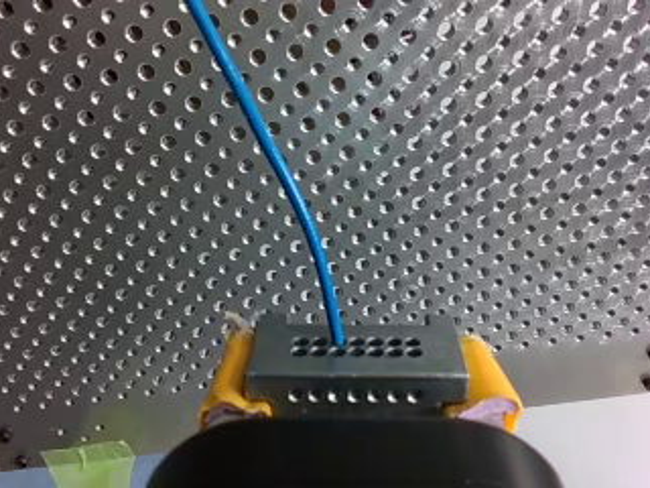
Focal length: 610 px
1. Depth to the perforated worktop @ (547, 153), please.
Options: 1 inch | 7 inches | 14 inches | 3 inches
14 inches
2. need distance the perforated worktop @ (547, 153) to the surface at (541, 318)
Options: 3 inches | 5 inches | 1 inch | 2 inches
5 inches
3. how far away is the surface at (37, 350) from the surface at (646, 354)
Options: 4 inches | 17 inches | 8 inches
17 inches
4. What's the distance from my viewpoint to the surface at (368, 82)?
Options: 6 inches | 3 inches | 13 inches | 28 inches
13 inches
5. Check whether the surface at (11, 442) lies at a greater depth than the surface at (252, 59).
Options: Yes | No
Yes
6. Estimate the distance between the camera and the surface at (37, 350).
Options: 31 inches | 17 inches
17 inches
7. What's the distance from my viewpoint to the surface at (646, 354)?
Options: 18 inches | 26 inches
18 inches
